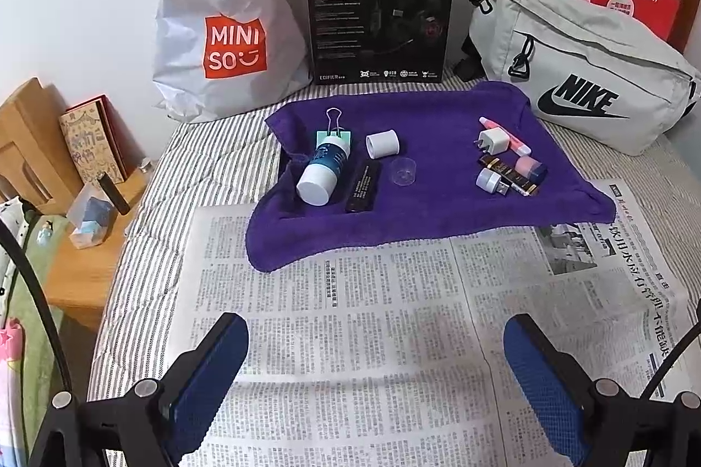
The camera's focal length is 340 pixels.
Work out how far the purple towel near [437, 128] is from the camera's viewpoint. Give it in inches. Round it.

17

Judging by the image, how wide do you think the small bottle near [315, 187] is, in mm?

35

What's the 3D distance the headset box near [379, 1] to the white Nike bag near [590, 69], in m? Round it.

0.32

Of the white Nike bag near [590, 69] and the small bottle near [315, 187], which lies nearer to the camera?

small bottle

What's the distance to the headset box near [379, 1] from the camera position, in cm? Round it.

41

